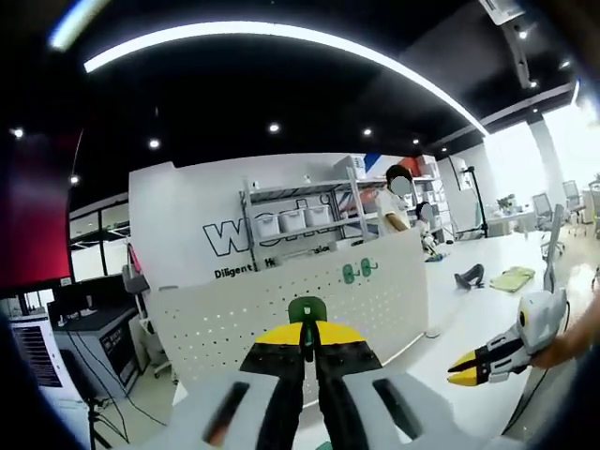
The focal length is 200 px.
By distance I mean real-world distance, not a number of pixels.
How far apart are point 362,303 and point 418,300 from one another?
0.782 ft

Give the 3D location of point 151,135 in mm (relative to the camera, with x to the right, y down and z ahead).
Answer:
(-2062, -1263, 1833)

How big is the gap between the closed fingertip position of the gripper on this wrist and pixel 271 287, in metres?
0.25

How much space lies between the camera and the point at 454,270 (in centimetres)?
96.1

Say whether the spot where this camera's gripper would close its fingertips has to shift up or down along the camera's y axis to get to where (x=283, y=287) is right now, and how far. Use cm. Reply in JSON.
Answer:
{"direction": "down", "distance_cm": 6.0}

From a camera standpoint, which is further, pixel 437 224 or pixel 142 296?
pixel 437 224

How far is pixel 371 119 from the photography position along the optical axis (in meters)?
2.87

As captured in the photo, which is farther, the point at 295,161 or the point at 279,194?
the point at 295,161

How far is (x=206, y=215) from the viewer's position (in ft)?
8.18

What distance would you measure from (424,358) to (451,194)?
203.61 inches

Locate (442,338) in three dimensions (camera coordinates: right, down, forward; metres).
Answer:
(0.437, 0.348, 0.446)

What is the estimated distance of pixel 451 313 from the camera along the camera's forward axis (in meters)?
0.56

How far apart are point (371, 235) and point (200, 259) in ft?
8.06

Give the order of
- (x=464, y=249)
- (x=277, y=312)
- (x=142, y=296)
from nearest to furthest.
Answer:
(x=277, y=312)
(x=464, y=249)
(x=142, y=296)

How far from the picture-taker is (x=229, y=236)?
8.539 ft

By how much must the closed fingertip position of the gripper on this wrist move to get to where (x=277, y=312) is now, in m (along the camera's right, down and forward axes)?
(-0.050, 0.110, 0.233)

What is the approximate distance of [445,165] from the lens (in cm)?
417.8

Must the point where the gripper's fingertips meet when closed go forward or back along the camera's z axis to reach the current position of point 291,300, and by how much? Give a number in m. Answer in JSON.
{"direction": "forward", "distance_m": 0.246}

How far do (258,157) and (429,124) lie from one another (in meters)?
3.55

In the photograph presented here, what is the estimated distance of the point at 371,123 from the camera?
9.766 ft

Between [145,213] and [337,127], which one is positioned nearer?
[145,213]

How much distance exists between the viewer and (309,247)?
299.1 cm

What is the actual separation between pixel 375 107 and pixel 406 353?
3229 millimetres

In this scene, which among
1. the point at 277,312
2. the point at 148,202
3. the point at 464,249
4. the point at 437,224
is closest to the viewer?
the point at 277,312

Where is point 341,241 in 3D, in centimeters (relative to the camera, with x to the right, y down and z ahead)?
(52.9, 17.1, 282.1)

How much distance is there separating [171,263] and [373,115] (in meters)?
3.77

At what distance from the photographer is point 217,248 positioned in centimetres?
251.9
